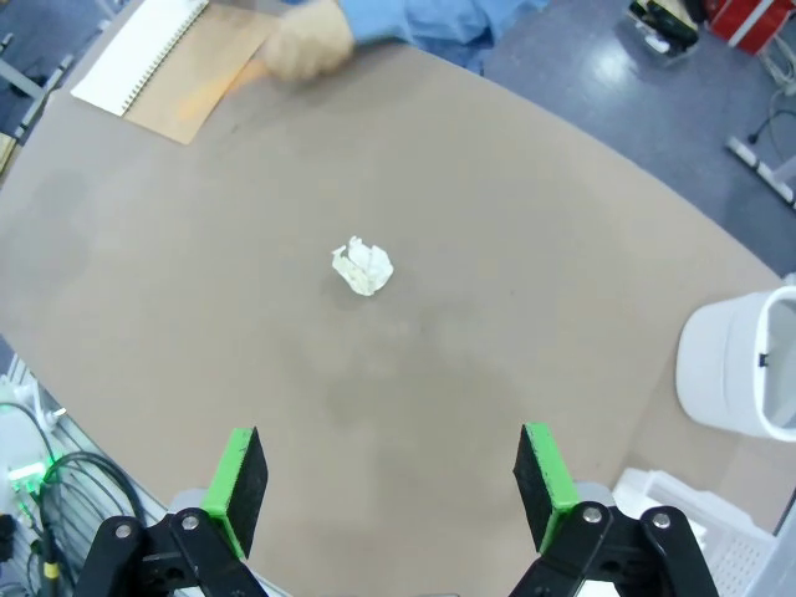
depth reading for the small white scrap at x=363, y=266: 420 mm
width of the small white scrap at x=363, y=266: 45 mm
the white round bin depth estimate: 305 mm
